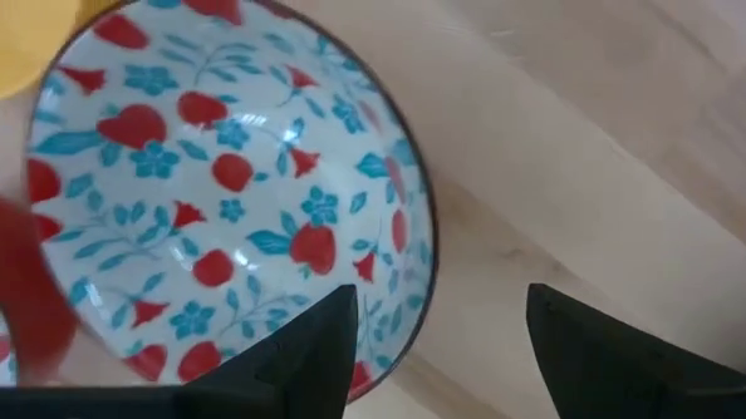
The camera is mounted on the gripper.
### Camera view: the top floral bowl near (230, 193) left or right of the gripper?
Hmm, left.

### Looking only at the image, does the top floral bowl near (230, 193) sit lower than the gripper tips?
No.

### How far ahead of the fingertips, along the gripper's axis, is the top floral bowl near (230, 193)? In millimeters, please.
51 mm or so.

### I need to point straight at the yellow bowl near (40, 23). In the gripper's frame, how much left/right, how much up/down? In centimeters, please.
Move the gripper 15.1 cm left and 7.5 cm up.

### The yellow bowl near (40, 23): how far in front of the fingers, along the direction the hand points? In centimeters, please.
Approximately 7.8 cm.

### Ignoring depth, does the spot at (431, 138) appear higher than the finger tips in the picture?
Yes.

